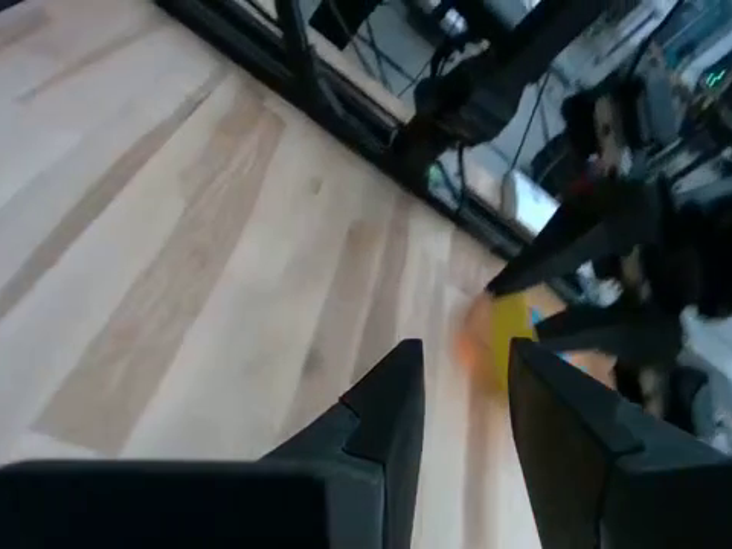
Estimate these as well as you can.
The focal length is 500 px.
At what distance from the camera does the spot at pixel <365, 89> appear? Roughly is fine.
64 centimeters
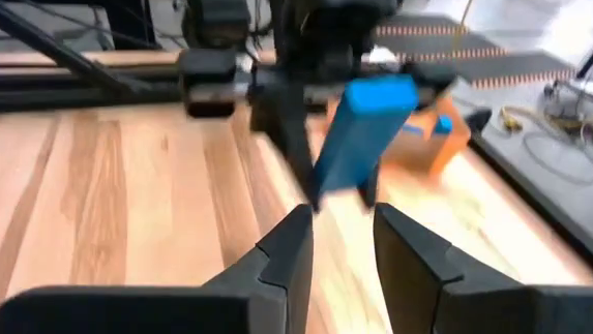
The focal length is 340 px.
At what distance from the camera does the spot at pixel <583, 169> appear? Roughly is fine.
200 centimeters
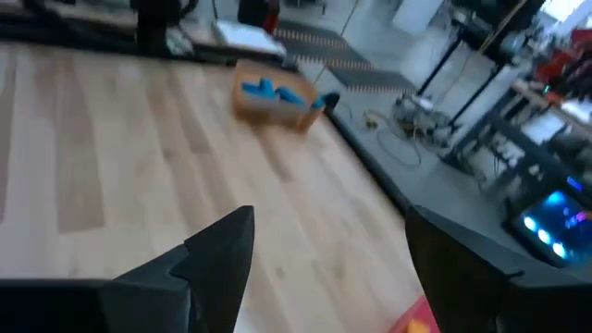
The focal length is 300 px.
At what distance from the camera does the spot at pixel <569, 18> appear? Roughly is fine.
258 centimeters
